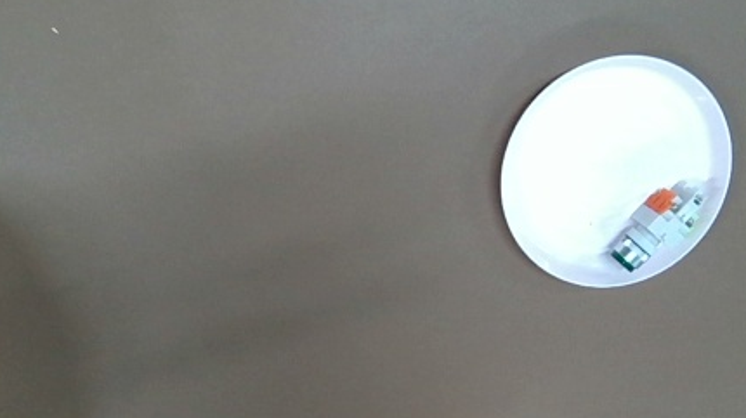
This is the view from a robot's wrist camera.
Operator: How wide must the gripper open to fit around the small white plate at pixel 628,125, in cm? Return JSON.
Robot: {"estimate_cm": 18.5}
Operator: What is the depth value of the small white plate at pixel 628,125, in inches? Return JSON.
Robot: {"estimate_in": 21.0}
